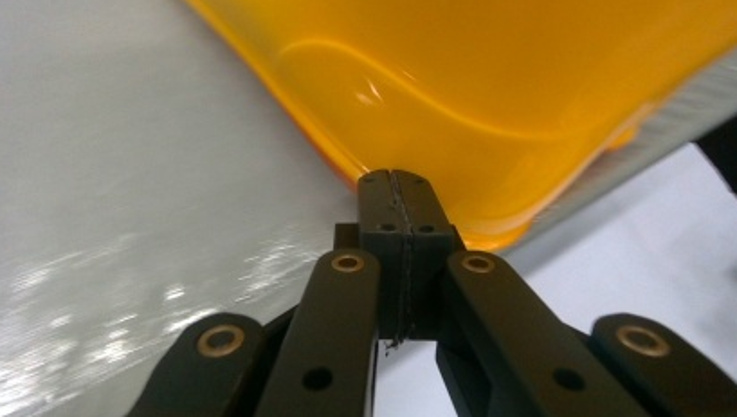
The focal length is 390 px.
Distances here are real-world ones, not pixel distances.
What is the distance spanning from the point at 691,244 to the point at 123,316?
50.8 centimetres

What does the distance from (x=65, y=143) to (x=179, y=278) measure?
13.4cm

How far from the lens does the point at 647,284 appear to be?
1.197 feet

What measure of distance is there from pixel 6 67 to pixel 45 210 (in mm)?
123

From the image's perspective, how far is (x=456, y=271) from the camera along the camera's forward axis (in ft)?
0.248

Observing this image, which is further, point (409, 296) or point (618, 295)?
point (618, 295)

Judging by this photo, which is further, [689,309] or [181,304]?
[689,309]

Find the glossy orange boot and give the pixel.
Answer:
[489,92]

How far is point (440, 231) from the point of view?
86 millimetres

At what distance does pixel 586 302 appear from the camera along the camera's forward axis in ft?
1.127

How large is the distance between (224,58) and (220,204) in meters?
0.133

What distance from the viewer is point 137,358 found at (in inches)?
9.88

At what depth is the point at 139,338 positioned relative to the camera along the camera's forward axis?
10.03 inches

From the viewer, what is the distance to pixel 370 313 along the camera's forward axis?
0.209 feet

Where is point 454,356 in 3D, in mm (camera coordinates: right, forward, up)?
(18, 81, -31)

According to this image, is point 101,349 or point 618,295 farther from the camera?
point 618,295

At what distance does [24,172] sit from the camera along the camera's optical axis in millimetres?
272

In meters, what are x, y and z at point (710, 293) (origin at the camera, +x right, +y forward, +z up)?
(0.332, 0.378, -0.082)
